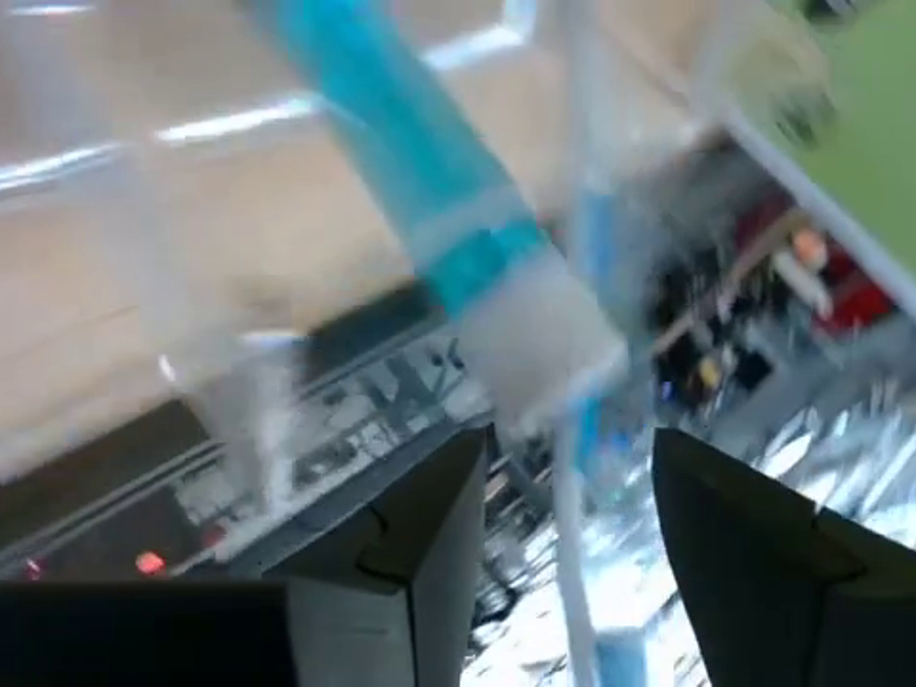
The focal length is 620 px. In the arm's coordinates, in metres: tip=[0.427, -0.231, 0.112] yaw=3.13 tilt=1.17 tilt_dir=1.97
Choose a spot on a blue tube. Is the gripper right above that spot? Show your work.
Blue tube: pixel (432, 172)
Spot straight below the gripper: (218, 82)
Offset right in the image: about 0.014 m
Offset up in the image: about 0.017 m (as if seen from straight overhead; perspective puts the point's pixel below the landing spot)
Image right, in the arm's axes = (cos(yaw), sin(yaw)) = (cos(3.13), sin(3.13)) = (-1.000, 0.012)
Image up, in the arm's axes = (-sin(yaw), cos(yaw)) = (-0.012, -1.000)
Move = offset right * image right + offset up * image up = 0.014 * (-1.000, 0.012) + 0.017 * (-0.012, -1.000) = (-0.014, -0.017) m
Goal = tip + move = (0.427, -0.231) + (-0.014, -0.017) = (0.413, -0.248) m
Length of the move = sqrt((-0.014)^2 + (-0.017)^2) = 0.022 m
Lined up (within 0.02 m)? 0.022 >= 0.02, so no
